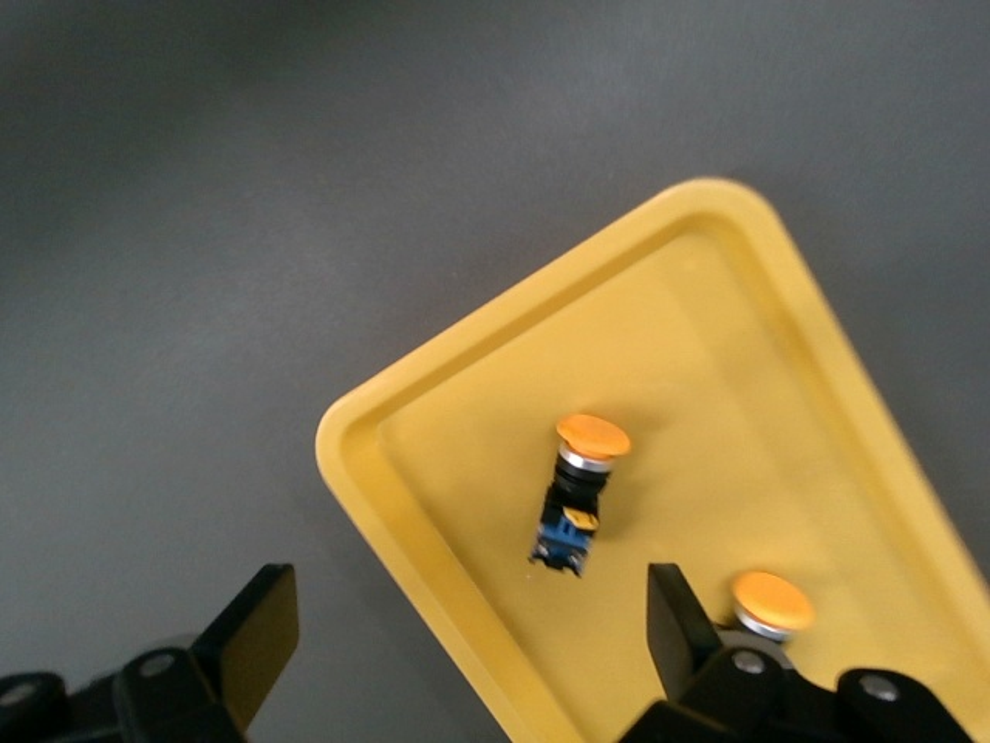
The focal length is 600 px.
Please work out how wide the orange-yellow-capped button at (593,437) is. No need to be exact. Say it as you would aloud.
Thirty-eight millimetres.
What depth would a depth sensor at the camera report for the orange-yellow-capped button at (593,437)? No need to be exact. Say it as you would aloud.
Three hundred three millimetres.
